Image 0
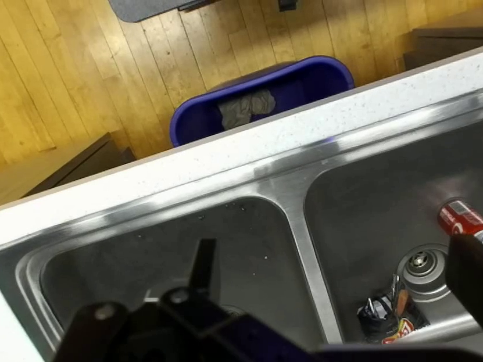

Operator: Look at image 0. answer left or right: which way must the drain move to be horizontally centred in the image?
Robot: left
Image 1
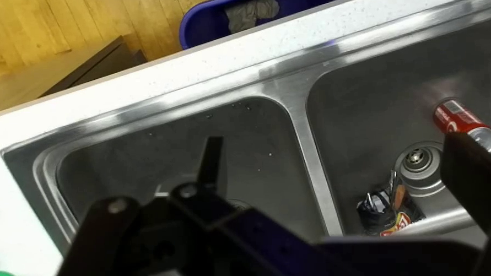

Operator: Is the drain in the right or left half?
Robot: right
